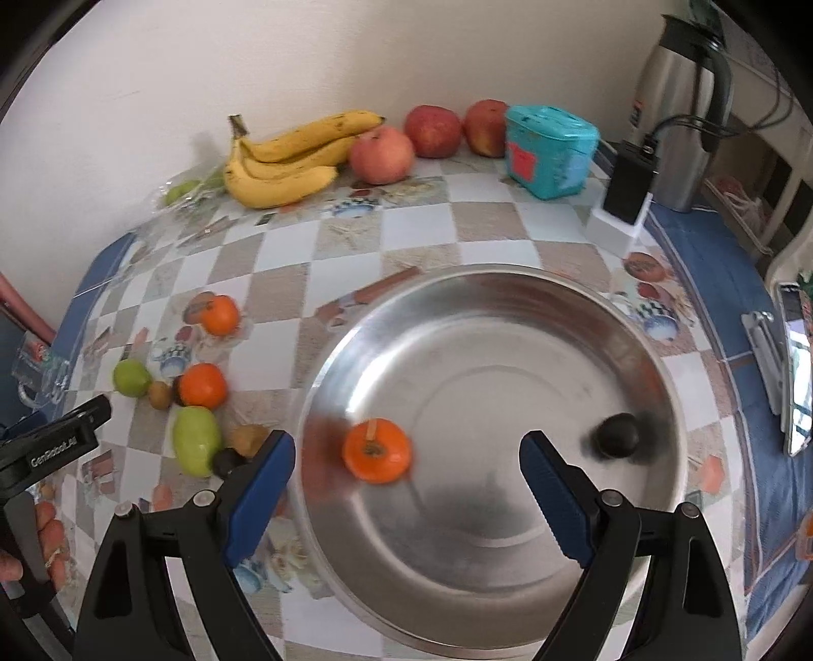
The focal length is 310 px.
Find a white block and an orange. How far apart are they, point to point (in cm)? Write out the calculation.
White block: pixel (614, 235), depth ≈ 22.0 cm
Orange: pixel (376, 450), depth ≈ 15.4 cm
Gap in the image plane ≈ 25.4 cm
Depth gap = 22.0 - 15.4 = 6.6 cm
Distance = √(gap in the image plane² + depth gap²) = √(25.4² + 6.6²) = 26.2 cm
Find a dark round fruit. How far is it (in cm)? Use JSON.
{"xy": [616, 437], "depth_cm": 14.7}
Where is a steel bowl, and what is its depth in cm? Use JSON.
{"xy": [447, 559], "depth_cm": 14.7}
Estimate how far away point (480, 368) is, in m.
0.201
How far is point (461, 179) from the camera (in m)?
0.307
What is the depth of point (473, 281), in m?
0.199
